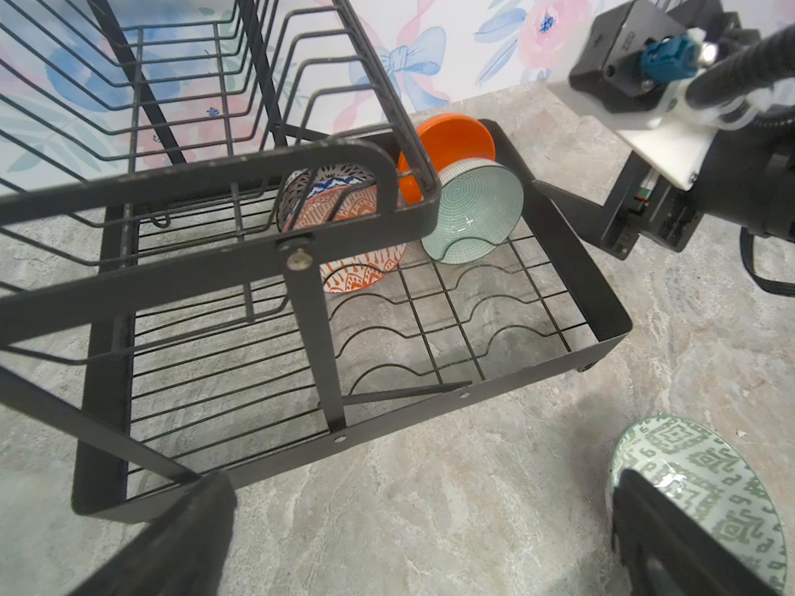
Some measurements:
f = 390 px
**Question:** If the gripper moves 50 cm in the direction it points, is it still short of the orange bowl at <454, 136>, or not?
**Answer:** No.

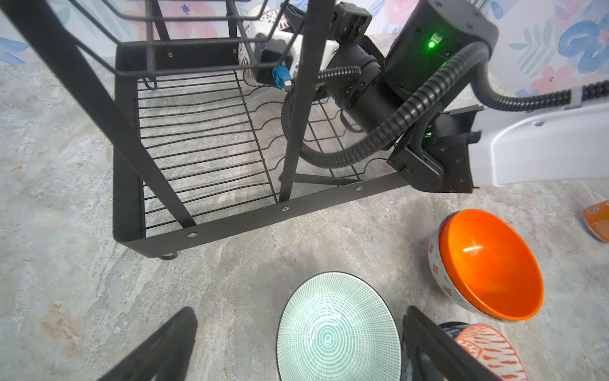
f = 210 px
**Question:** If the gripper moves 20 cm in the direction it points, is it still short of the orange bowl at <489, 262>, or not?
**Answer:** No.

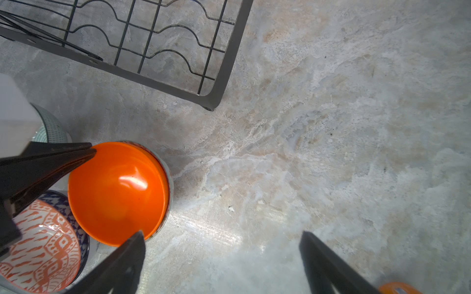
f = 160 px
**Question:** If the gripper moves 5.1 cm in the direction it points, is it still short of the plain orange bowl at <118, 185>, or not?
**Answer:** Yes.

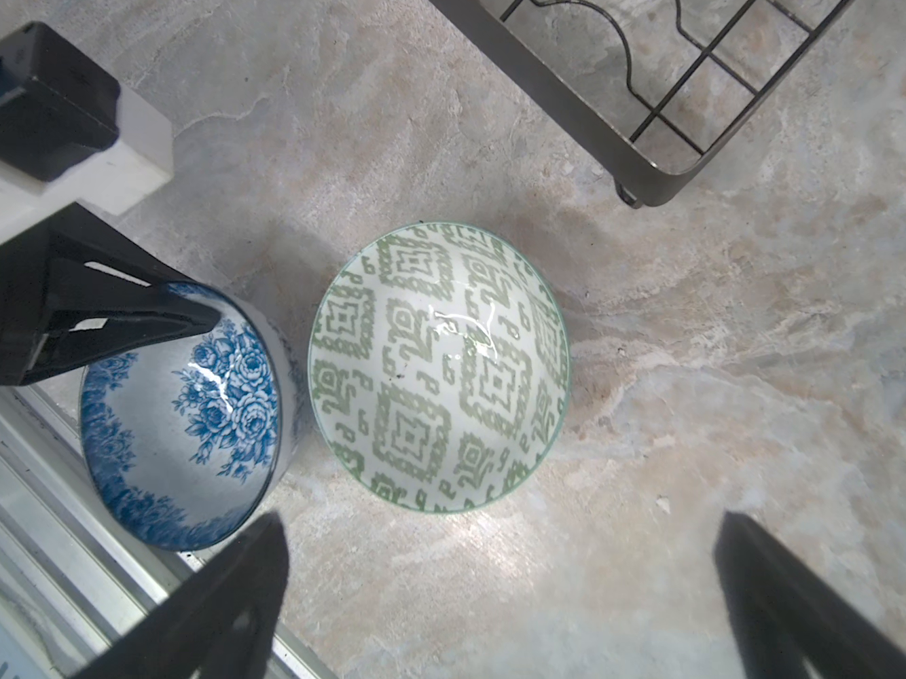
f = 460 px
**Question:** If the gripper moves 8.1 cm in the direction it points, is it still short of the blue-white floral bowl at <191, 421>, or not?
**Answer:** Yes.

